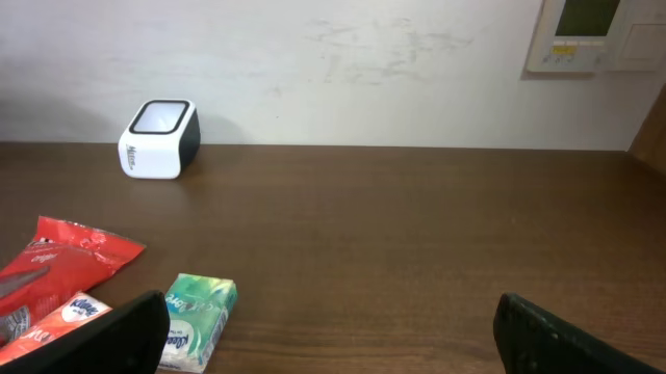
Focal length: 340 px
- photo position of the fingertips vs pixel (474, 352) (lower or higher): Higher
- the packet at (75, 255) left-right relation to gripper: Left
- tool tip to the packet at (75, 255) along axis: 18.9 cm
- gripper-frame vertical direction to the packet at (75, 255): Down
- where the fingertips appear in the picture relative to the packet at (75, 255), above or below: Below
